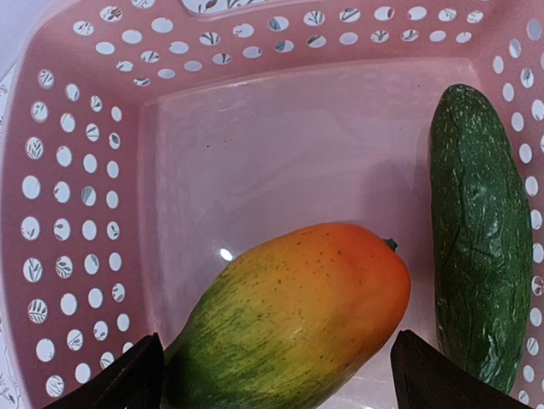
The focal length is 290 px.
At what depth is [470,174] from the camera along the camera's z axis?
86 millimetres

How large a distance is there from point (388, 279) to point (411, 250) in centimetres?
4.2

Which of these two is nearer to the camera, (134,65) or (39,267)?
(39,267)

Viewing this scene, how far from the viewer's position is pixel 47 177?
0.291ft

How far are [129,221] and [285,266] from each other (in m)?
0.092

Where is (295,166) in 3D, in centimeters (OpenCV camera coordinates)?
(1.1, -1.7, 13.3)

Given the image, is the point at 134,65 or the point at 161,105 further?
the point at 161,105

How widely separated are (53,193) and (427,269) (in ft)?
0.530

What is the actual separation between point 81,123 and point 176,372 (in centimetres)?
10.8

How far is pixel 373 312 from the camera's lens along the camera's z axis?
3.22 inches

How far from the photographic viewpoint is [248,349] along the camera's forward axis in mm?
77

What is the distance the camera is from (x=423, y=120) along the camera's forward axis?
0.124 meters

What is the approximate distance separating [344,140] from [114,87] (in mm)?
117

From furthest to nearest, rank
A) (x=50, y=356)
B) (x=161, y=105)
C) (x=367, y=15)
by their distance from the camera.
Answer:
(x=161, y=105) → (x=367, y=15) → (x=50, y=356)

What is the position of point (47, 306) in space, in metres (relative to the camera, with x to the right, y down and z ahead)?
(-0.082, 0.037, 0.081)

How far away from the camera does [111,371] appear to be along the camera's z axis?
0.217 ft

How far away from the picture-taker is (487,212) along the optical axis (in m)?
0.082

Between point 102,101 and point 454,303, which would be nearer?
point 454,303

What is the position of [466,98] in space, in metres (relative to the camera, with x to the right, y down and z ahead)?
(0.075, -0.041, 0.090)

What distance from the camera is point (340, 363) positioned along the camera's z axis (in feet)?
0.255

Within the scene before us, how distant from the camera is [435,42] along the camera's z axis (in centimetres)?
11.1

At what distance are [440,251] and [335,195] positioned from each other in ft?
0.172

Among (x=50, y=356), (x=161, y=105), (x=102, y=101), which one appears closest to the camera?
(x=50, y=356)
